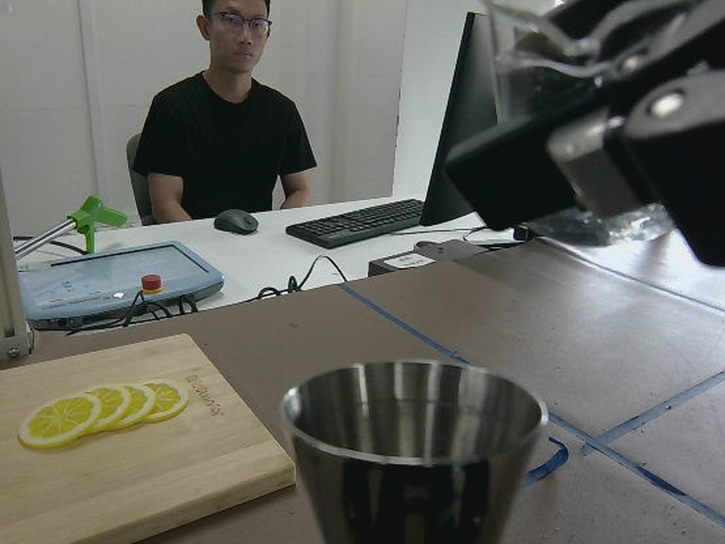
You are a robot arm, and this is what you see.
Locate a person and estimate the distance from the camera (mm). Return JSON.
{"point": [232, 113], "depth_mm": 1731}
